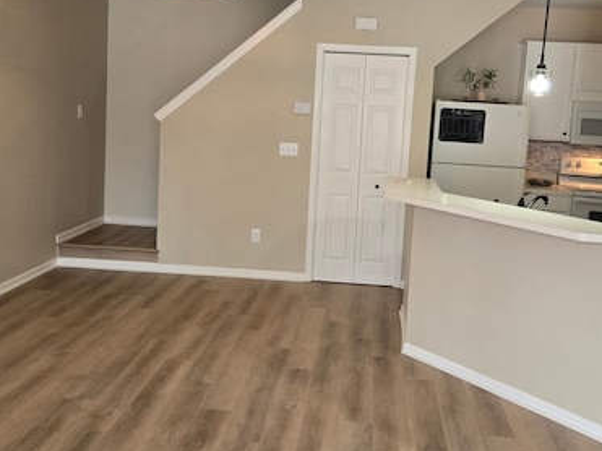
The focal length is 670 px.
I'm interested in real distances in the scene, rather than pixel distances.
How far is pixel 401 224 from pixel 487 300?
1.98 meters

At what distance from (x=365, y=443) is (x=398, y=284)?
109 inches

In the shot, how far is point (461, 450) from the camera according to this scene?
313 centimetres

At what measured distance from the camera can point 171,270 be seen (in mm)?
5985

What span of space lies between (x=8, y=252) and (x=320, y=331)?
2.46m

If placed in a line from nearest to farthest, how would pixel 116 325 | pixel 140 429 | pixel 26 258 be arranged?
pixel 140 429 → pixel 116 325 → pixel 26 258

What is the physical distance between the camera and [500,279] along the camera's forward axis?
369cm

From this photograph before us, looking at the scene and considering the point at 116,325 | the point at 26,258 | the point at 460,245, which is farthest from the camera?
the point at 26,258

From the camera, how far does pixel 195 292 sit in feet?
17.9

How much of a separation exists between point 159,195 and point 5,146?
1.33 meters

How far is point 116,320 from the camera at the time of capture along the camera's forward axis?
475 cm

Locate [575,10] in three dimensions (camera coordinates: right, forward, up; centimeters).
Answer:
(254, 598, 199)

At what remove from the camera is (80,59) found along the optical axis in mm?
6111

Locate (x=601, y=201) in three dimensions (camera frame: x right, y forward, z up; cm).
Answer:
(269, 587, 21)

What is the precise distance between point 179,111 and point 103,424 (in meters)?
3.12

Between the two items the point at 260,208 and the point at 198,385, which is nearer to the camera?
the point at 198,385

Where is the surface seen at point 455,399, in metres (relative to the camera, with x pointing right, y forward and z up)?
(0.84, 3.67, -0.94)

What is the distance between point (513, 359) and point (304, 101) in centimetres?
287

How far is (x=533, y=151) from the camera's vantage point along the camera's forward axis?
6278 millimetres

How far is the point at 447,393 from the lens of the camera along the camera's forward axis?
3.75 meters

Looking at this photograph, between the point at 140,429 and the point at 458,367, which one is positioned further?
the point at 458,367

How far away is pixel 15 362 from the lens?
3964 millimetres

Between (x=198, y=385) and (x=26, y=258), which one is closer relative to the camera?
(x=198, y=385)
